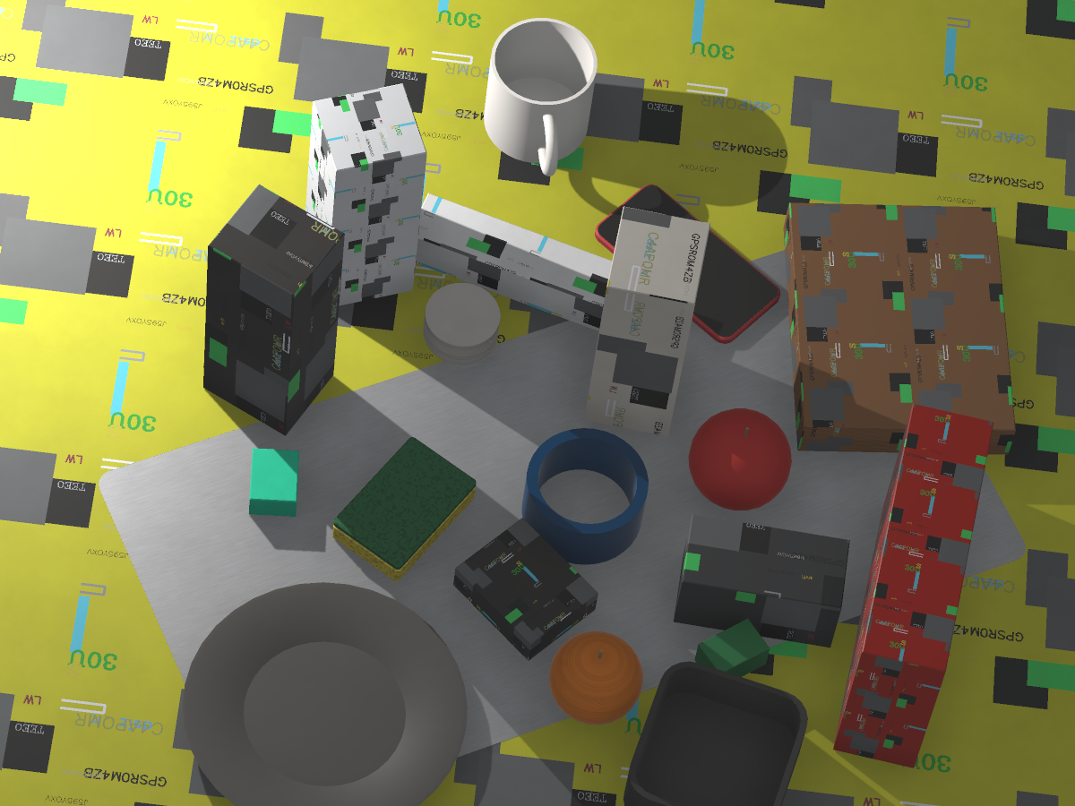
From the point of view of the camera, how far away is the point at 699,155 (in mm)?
3735

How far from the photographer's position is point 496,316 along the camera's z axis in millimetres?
3607

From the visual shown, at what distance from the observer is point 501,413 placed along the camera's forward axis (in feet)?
11.79

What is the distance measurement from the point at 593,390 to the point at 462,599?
19.6 cm

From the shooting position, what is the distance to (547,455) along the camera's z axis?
3.52 metres

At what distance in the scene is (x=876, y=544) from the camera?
3531 millimetres

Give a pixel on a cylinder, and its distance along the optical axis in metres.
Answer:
(461,323), 3.601 metres

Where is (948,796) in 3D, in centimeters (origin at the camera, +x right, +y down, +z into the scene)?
(30.8, 29.5, 344.9)

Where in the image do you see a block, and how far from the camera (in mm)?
[274, 482], 3516 mm

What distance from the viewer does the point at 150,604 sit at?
136.99 inches

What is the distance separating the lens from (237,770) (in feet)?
11.16

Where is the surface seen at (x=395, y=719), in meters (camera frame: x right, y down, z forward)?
(-0.106, 0.237, 3.441)

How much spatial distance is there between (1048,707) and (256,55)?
33.21 inches

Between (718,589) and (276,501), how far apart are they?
13.60 inches

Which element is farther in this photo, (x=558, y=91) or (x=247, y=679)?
(x=558, y=91)

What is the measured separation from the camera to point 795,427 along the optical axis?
3.61m

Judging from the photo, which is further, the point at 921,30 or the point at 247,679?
the point at 921,30

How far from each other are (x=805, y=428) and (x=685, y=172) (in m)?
0.28
